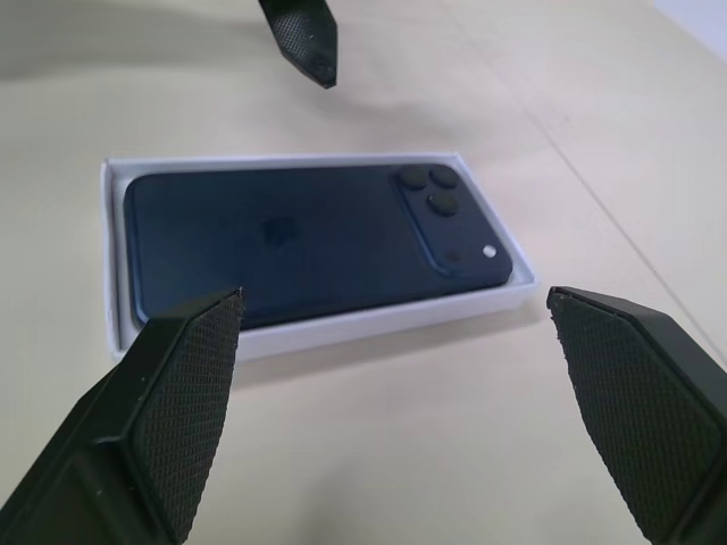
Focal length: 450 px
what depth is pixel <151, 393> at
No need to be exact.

6 cm

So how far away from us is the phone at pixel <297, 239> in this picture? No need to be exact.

18 cm

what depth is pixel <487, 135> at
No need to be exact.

28 cm

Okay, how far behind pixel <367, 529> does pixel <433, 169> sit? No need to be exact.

9 cm

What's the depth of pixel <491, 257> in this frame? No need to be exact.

20 cm

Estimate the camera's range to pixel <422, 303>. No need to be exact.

18 cm

